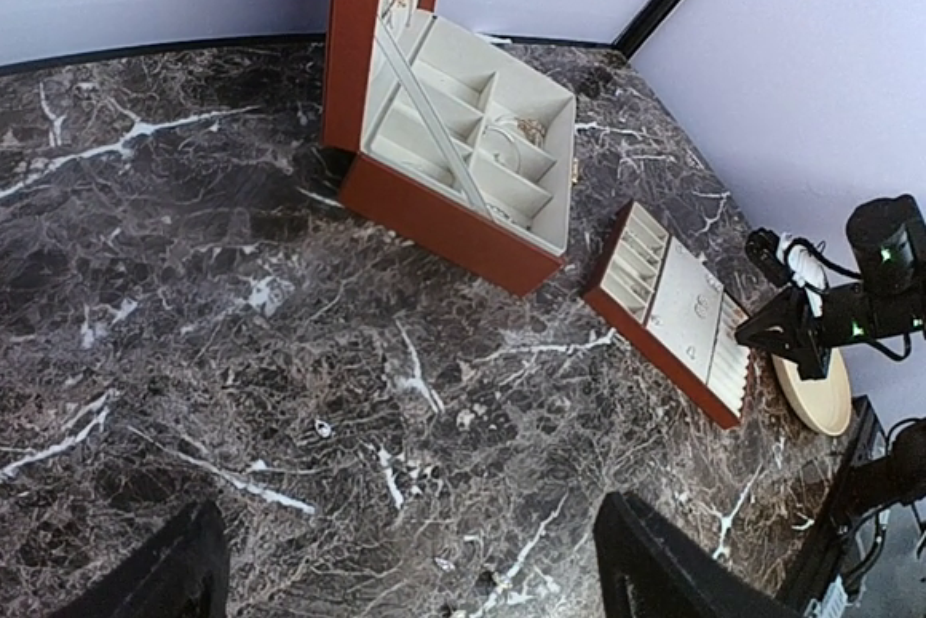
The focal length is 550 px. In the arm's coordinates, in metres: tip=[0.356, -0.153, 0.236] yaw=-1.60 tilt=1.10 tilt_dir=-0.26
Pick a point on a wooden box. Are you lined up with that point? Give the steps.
Wooden box: pixel (502, 174)
Going straight down, the gripper lands at: (246, 561)
Gap right in the image: about 0.170 m
Gap up in the image: about 0.306 m
Image right, in the arm's axes = (cos(yaw), sin(yaw)) = (cos(-1.60), sin(-1.60)) = (-0.029, -1.000)
Image up, in the arm's axes = (-sin(yaw), cos(yaw)) = (1.000, -0.029)
Move = gap right * image right + gap up * image up = 0.170 * (-0.029, -1.000) + 0.306 * (1.000, -0.029) = (0.301, -0.179) m
Target = tip + move = (0.356, -0.153) + (0.301, -0.179) = (0.657, -0.332) m
Distance to move = sqrt(0.301^2 + (-0.179)^2) = 0.350 m
Lined up (within 0.02 m)? 0.350 >= 0.02, so no
